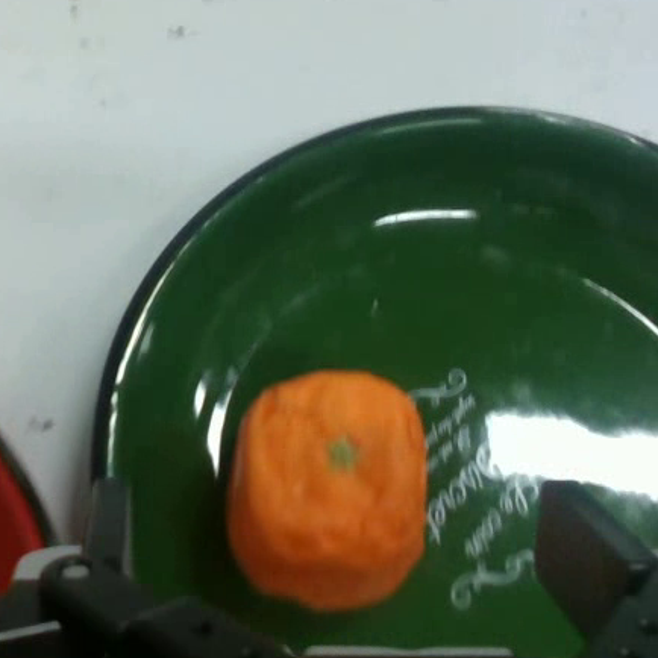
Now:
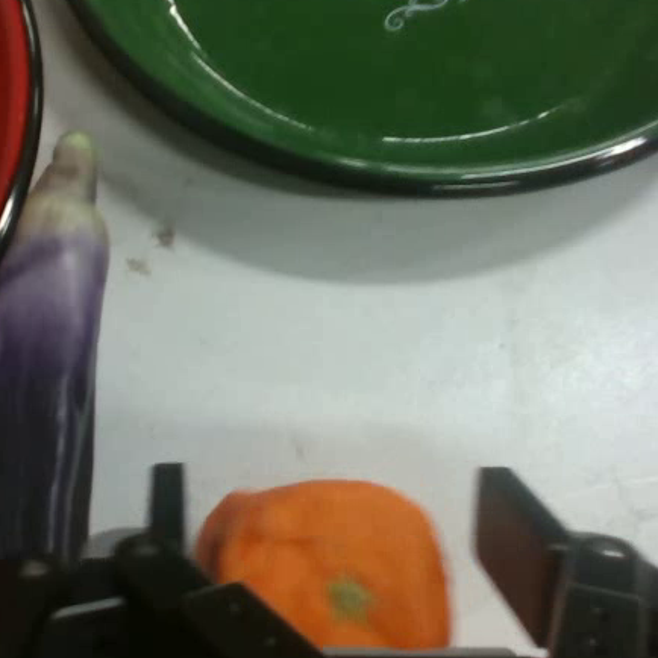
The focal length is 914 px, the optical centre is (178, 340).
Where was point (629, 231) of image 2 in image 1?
out of view
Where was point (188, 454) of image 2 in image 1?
out of view
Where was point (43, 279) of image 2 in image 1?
out of view
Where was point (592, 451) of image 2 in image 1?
out of view
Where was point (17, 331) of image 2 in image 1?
out of view
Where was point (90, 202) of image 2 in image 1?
out of view
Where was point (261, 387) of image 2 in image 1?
out of view
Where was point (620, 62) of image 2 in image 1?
out of view
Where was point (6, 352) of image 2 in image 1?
out of view
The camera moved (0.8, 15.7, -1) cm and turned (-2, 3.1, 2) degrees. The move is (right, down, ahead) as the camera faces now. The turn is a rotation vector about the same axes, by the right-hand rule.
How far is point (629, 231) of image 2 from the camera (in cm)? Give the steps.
Match in image 1: out of view, so can't triangulate
Depth ~ 25.1 cm
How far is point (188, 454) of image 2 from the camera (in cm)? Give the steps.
Match in image 1: out of view, so can't triangulate
Depth ~ 23.6 cm
